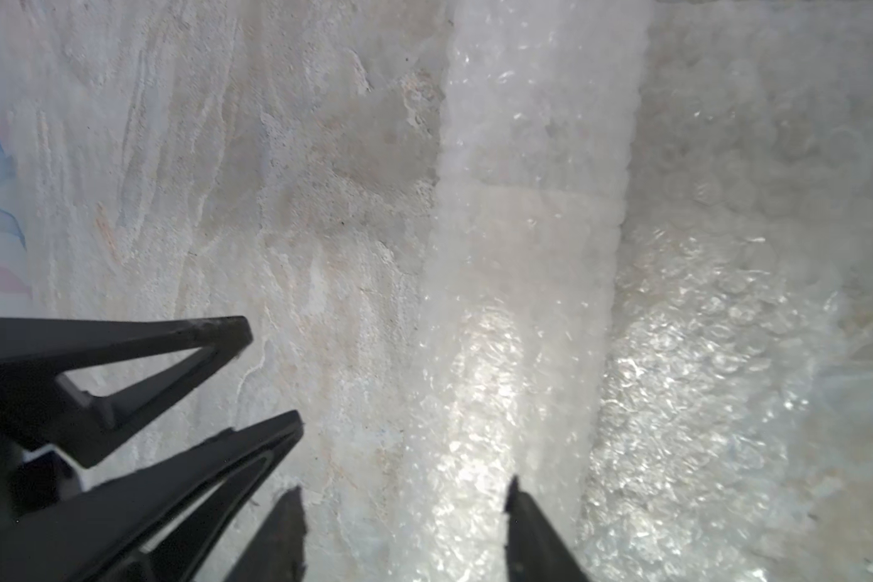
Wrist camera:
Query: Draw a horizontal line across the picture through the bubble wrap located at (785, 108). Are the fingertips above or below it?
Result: Below.
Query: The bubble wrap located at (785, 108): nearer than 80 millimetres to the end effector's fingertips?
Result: No.
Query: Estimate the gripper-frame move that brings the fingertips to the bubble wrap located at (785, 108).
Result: 130 millimetres right, then 70 millimetres up, then 101 millimetres forward.
